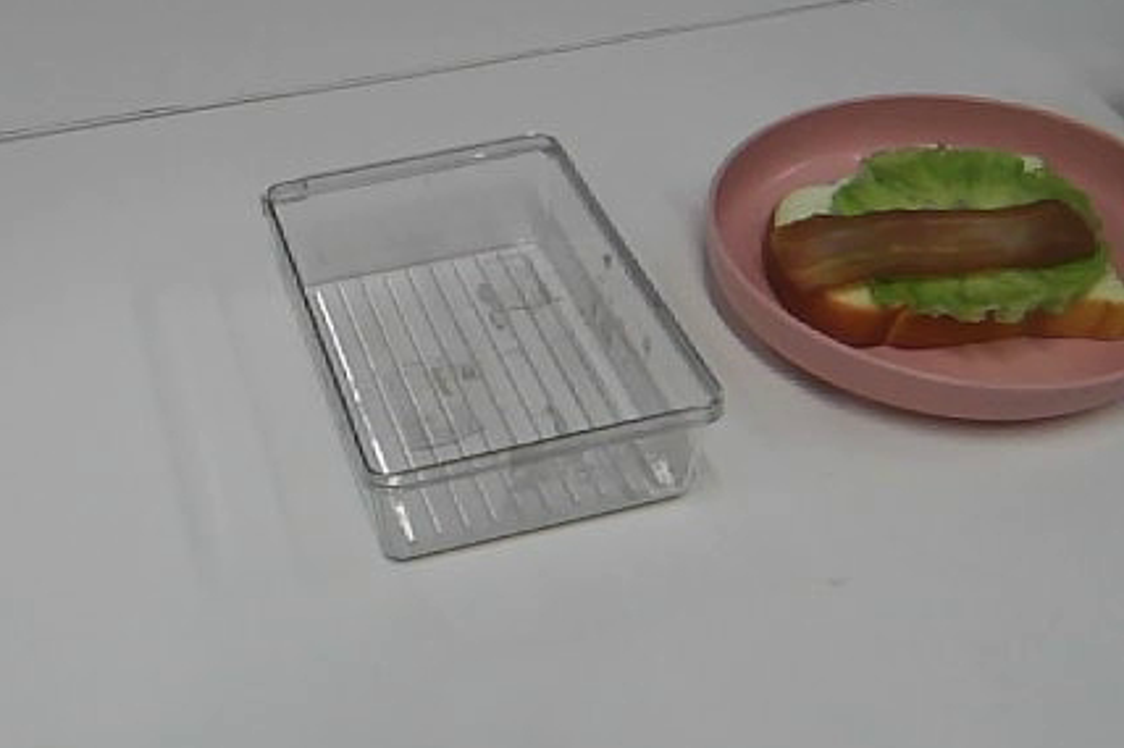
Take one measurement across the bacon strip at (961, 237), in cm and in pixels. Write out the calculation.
True span ≈ 12.8 cm
Edge pixels: (774, 257), (1088, 225)
Apparent span = sqrt((1088 - 774)^2 + (257 - 225)^2) = 316 px
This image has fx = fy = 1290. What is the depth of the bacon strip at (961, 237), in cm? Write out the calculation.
Depth = focal length * true span / apparent span = 1290 * 12.8 / 316 = 52.3 cm
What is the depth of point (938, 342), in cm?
53.4
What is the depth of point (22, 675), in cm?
44.7
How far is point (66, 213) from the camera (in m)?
0.631
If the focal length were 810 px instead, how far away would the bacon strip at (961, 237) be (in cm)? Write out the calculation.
Depth = focal length * true span / apparent span = 810 * 12.8 / 316 = 32.8 cm
